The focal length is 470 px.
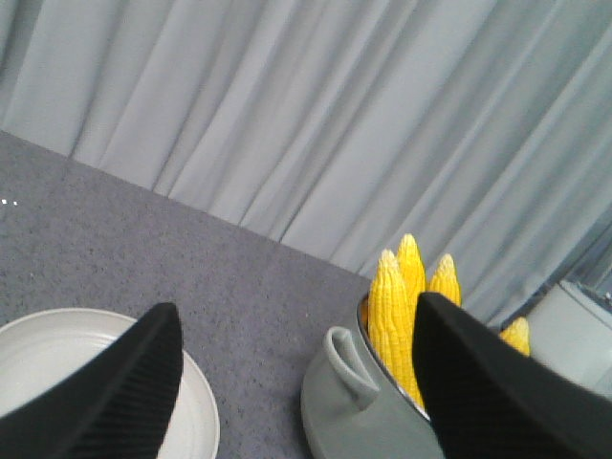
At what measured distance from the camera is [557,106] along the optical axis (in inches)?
32.84

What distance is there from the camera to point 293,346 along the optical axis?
61.0cm

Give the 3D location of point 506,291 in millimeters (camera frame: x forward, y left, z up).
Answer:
(1037, -455, -182)

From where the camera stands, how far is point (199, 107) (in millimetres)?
753

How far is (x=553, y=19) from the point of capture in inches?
30.33

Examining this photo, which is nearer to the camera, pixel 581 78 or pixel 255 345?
pixel 255 345

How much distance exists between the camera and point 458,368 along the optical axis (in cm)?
9.2

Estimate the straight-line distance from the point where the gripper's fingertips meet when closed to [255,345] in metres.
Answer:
0.475

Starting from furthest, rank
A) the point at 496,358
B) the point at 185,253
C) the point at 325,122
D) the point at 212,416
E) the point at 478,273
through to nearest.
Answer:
the point at 478,273 → the point at 325,122 → the point at 185,253 → the point at 212,416 → the point at 496,358

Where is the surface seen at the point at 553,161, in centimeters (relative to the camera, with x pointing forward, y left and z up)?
(91.0, -48.8, 8.9)

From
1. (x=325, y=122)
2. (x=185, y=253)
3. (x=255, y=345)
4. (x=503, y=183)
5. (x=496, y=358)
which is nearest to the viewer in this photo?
(x=496, y=358)

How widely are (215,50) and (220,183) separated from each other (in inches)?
8.51

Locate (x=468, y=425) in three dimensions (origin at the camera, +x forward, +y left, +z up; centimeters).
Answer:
(8.9, -3.2, -4.0)

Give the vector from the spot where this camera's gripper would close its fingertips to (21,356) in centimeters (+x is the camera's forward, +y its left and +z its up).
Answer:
(26.2, 22.2, -8.9)

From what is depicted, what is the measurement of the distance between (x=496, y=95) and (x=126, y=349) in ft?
2.742

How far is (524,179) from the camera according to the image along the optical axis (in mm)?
913

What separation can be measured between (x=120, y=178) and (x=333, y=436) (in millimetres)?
525

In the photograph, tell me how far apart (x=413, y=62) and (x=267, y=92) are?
24.1 cm

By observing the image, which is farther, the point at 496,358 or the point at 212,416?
the point at 212,416

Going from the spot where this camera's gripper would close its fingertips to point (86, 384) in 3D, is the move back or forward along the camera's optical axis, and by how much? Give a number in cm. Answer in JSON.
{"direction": "back", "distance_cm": 4.2}

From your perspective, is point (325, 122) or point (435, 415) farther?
point (325, 122)

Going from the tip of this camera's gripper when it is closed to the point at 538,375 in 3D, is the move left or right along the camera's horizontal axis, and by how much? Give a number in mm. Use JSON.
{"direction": "right", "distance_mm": 40}

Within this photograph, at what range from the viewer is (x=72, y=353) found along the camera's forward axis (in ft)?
1.358

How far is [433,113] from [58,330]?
661 millimetres

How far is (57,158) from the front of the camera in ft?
2.330

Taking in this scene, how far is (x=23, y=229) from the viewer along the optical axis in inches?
21.21

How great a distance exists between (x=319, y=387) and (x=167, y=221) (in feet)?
1.227
